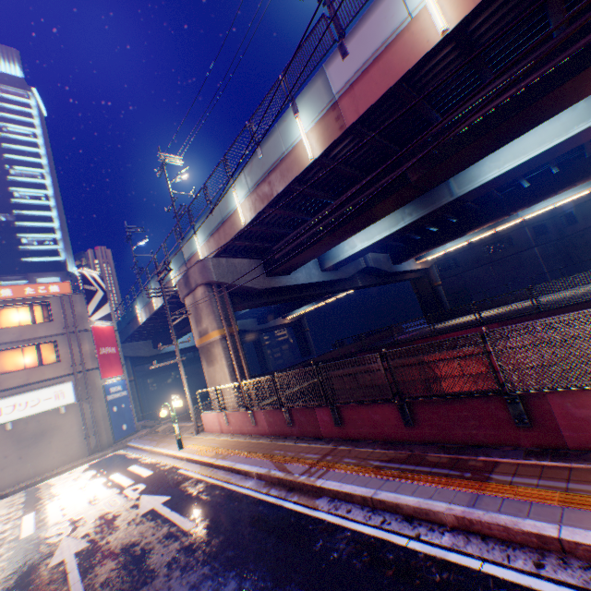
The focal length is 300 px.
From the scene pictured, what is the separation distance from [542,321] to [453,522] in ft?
11.3

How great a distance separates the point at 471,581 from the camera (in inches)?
139

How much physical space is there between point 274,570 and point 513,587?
329 cm

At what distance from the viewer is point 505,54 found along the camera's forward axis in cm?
902

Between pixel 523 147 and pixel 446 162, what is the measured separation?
5500 millimetres

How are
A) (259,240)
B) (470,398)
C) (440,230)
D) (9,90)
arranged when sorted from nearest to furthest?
(470,398), (259,240), (440,230), (9,90)

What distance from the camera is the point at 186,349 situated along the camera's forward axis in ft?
138

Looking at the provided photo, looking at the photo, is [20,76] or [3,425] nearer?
[3,425]

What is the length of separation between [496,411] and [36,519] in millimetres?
15575

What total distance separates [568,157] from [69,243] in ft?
203

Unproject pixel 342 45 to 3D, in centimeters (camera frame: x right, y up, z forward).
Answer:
(151, 808, 955)

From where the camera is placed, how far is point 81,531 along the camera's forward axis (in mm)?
8531

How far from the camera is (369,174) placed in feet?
43.4

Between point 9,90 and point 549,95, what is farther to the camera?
point 9,90

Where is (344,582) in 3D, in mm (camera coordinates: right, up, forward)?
(680, -3946, 4066)

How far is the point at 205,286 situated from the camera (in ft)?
56.2

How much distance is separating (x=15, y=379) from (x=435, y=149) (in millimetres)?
27121

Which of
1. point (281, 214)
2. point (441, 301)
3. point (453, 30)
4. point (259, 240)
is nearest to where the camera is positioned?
point (453, 30)

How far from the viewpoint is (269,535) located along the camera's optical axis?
18.5ft

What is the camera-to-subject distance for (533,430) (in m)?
5.31

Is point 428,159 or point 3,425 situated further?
point 3,425

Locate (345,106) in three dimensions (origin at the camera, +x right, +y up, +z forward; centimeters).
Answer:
(167, 626, 980)

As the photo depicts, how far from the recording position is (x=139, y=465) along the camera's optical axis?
13984 mm
